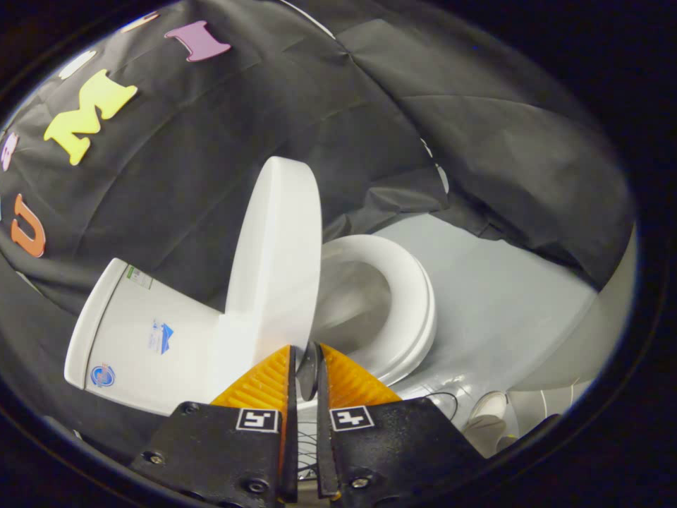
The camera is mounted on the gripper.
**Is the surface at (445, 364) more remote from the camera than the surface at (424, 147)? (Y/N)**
N.

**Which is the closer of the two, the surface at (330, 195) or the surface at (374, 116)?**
The surface at (374, 116).

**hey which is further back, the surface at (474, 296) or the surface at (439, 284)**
The surface at (439, 284).

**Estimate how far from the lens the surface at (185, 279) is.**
35.9 inches.

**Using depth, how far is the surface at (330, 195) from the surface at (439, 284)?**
24.5 inches.

